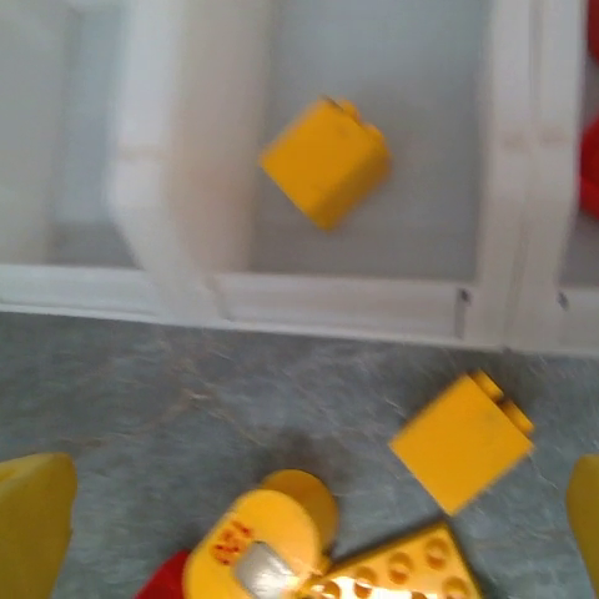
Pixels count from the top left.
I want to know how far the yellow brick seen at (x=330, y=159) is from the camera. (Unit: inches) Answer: 7.4
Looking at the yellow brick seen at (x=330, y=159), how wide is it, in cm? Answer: 4.1
